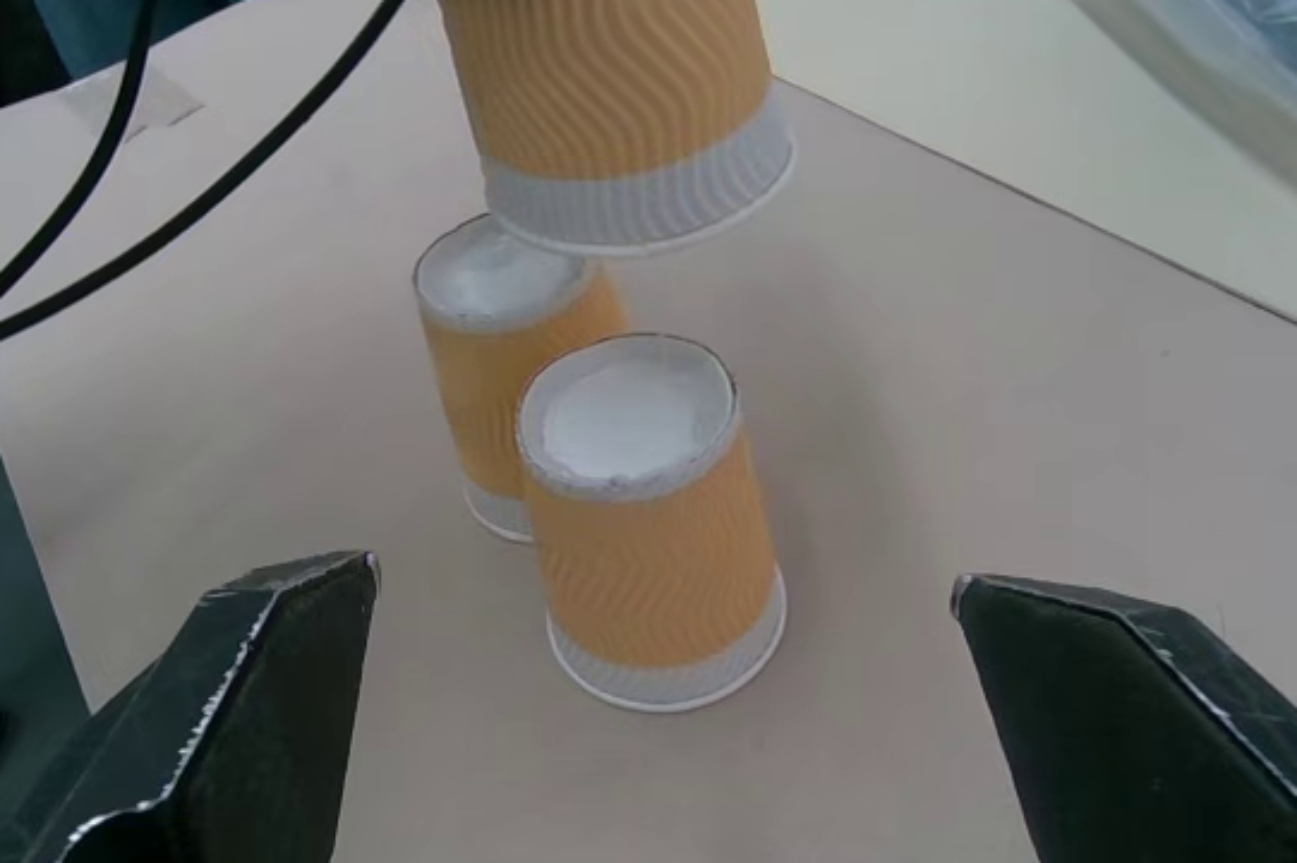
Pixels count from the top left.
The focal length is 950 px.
**In this picture, how far from the camera is the paper cup located at 667,598?
a. 11.8 cm
b. 86.5 cm
c. 23.0 cm
d. 44.6 cm**
c

**The paper cup located at 667,598 width?
a. 5.6 cm
b. 9.8 cm
c. 3.2 cm**
a

**How long is the paper cup located at 667,598 physically?
a. 18.4 cm
b. 10.2 cm**
b

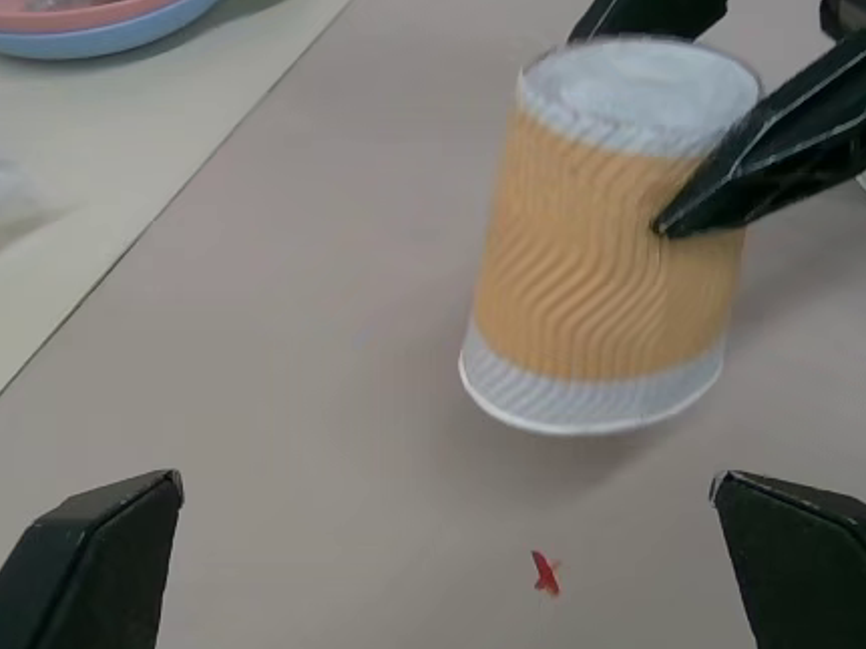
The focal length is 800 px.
**In this picture, how far from the camera is the paper cup located at 599,316?
a. 5.9 cm
b. 11.0 cm
c. 20.2 cm**
c

